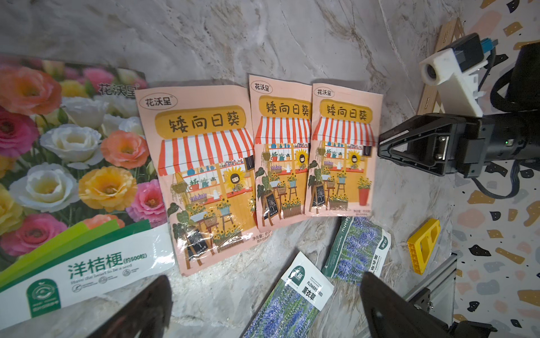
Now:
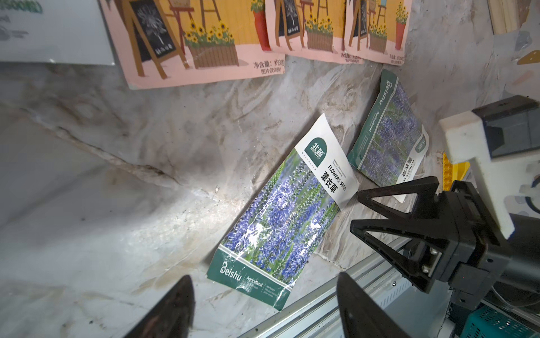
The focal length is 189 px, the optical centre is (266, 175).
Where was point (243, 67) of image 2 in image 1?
[246, 242]
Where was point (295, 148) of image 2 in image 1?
[281, 278]
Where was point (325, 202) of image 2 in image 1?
[306, 308]
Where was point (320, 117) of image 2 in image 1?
[299, 253]
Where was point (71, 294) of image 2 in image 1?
out of view
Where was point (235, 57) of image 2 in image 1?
[241, 238]
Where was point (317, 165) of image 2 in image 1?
[298, 284]
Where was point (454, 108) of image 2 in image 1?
[410, 207]
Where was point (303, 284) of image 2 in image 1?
out of view
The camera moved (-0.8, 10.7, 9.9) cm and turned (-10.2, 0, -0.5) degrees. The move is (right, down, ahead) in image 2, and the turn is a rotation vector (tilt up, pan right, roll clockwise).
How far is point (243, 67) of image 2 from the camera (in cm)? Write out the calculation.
Match in image 1: (246, 242)
Lens distortion: small, but non-square pixels can throw off triangulation
Estimated depth ≈ 13.8 cm
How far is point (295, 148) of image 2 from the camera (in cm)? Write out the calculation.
Match in image 1: (281, 278)
Lens distortion: small, but non-square pixels can throw off triangulation
Estimated depth ≈ 18.0 cm
